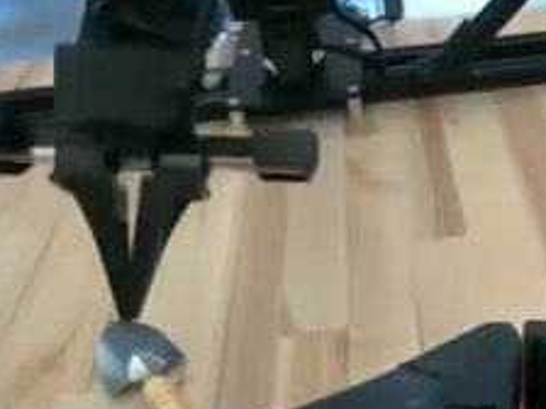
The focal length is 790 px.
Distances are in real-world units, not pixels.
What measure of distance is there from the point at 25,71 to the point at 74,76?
1.936 feet

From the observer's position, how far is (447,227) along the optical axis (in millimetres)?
572

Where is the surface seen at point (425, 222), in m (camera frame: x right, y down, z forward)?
(0.114, 0.014, 0.582)

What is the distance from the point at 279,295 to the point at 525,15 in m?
0.473

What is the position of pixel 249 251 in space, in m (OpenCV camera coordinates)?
(-0.014, 0.035, 0.596)

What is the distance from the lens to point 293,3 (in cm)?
70.0

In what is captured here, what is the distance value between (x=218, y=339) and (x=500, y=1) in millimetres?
398

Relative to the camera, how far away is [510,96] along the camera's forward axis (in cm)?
71.8

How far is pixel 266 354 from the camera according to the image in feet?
1.658

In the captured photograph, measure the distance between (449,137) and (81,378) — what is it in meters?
0.350

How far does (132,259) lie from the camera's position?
413 millimetres

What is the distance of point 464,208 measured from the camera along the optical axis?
1.927 feet

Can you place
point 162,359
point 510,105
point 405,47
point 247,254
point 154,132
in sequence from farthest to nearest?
point 405,47
point 510,105
point 247,254
point 162,359
point 154,132

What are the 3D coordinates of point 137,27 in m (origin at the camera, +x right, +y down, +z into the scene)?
(-0.056, -0.076, 0.365)

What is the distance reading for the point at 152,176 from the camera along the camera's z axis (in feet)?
1.328

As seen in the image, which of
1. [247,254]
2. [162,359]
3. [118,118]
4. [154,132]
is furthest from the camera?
[247,254]

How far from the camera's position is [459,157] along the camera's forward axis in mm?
646

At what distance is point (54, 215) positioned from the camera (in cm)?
68.6

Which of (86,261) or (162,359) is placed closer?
(162,359)

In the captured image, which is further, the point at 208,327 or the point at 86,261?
the point at 86,261

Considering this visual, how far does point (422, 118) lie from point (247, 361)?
0.312m

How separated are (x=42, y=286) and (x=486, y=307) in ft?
1.042
